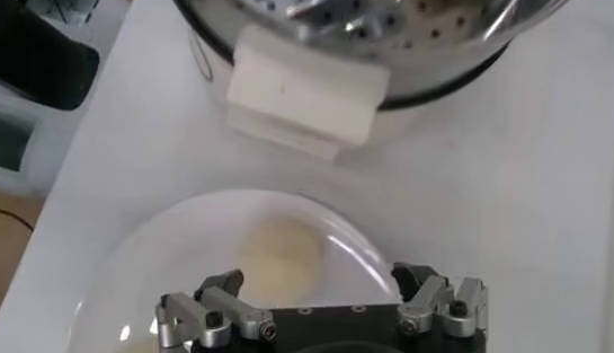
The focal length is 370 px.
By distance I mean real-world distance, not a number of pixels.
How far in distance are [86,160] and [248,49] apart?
246 millimetres

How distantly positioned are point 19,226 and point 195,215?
2.968ft

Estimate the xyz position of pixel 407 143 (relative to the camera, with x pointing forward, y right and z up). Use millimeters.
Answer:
(427, 114, 37)

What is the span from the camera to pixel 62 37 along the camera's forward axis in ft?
2.747

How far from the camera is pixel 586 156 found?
1.513 feet

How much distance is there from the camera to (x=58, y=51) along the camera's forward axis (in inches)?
32.20

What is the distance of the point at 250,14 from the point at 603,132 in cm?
49.1

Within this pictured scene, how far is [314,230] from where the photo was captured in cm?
36.9

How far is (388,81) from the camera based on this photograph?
217 millimetres

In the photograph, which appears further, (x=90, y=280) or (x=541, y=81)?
(x=541, y=81)

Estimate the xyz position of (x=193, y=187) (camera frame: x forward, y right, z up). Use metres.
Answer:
(0.372, -0.115, -0.011)

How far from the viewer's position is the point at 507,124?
0.454 metres

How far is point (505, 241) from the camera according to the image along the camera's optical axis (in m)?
0.419

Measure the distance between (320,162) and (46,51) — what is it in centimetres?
74.4

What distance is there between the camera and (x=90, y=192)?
352mm

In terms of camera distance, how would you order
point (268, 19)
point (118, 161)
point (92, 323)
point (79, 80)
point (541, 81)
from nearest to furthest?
point (268, 19), point (92, 323), point (118, 161), point (541, 81), point (79, 80)

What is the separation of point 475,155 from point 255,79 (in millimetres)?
327

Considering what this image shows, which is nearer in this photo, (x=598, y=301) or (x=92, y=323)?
(x=92, y=323)

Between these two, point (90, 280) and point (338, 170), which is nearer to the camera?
point (90, 280)

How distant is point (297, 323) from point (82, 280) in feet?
0.906

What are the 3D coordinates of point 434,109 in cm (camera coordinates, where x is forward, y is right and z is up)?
(44.3, 15.0, 7.8)

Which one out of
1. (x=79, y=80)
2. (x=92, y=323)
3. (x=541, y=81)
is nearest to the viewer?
(x=92, y=323)

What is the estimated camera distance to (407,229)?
40.3 cm
